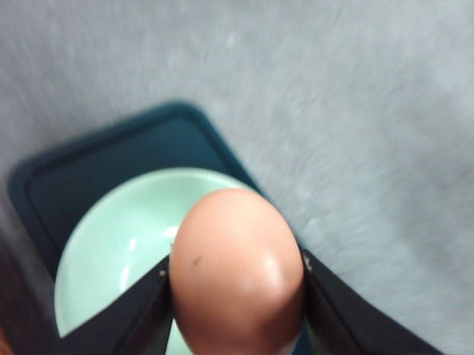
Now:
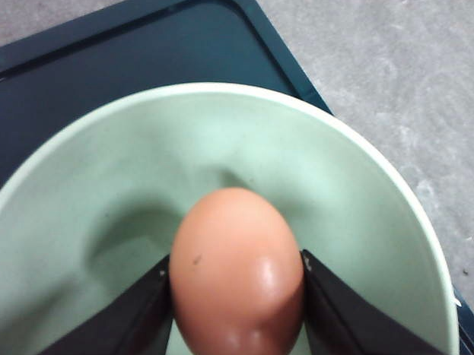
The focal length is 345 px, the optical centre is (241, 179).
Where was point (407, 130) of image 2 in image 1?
[300, 189]
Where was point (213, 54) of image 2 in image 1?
[181, 149]
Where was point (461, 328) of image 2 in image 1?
hidden
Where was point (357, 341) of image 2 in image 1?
on the gripper
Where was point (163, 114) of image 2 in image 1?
[157, 190]
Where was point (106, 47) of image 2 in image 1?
[116, 148]
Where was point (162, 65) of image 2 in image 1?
[150, 157]
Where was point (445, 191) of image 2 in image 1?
[325, 225]
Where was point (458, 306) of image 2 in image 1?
hidden
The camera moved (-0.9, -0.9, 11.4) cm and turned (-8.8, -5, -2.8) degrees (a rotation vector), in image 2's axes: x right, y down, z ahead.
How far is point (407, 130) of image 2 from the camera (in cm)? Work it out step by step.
Match in image 1: (300, 189)
Lens distortion: small
Without the rotation = (300, 189) rotated by (8.8, 5, 2.8) degrees = (333, 139)
Parallax in x = 333 − 407 = -74 px
Pixels from centre = 333 − 241 = 92 px
Depth = (focal length × move right − pixels from centre × move ahead) / parallax = (345 × (-0.9) − 92 × 11.4) / (-74) = (-310.5 − 1048.8) / (-74) = -1359.3 / (-74) = 18.4 cm
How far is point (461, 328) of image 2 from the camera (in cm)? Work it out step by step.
Match in image 1: hidden, so can't triangulate
Depth by eye ≈ 16.1 cm
